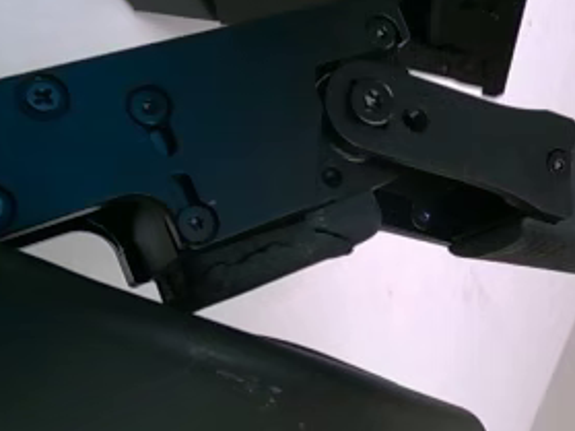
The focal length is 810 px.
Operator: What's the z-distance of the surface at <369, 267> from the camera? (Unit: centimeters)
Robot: 43.0 cm.
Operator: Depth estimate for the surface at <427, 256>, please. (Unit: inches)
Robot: Somewhere near 19.2 in.
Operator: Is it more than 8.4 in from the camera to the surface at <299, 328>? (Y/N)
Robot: Y.
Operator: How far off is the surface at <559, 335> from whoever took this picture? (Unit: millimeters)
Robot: It's roughly 796 mm from the lens.
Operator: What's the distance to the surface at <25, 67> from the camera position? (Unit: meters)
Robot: I'd estimate 0.251 m.
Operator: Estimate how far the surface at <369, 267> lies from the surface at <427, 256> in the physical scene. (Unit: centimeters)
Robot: 7.1 cm
